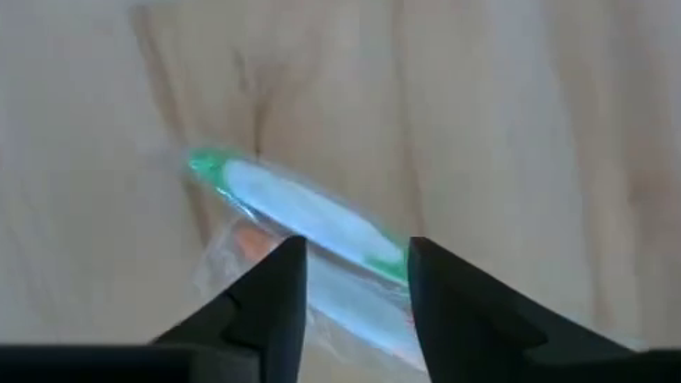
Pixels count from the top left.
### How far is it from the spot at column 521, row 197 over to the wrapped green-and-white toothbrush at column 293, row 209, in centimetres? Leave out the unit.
8.1

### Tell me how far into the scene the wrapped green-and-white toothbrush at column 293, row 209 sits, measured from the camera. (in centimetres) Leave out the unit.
14.1

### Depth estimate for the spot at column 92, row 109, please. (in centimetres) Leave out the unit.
12.5

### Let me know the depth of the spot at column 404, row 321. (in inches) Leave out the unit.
6.1

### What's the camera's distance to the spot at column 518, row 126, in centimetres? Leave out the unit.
15.7

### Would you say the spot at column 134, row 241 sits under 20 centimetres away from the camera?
yes

